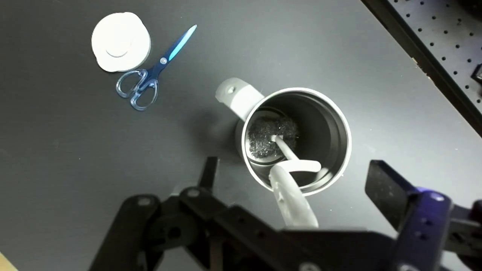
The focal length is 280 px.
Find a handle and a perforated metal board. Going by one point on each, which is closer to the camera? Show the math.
Handle: pixel (236, 93), depth ≈ 22.6 cm
Perforated metal board: pixel (432, 26), depth ≈ 44.4 cm
Depths: 22.6 < 44.4
Closer: handle
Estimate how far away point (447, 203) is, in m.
0.112
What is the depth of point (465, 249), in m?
0.114
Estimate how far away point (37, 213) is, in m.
0.440
